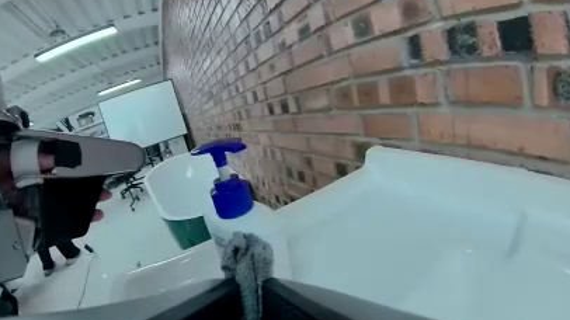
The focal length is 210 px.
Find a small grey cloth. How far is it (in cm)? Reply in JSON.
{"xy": [247, 261], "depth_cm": 10.1}
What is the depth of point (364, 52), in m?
0.33
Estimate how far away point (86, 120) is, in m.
3.58
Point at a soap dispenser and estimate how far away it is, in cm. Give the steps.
Pixel: (232, 214)
Opposite edges: (209, 227), (261, 204)
Span in pixels = √((261 − 209)² + (227 − 204)²) = 57 px
Actual span ≈ 4.3 cm
Distance = focal length × actual span ÷ span in pixels = 210 × 4.3 ÷ 57 = 15.8 cm
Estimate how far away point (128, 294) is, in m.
0.23
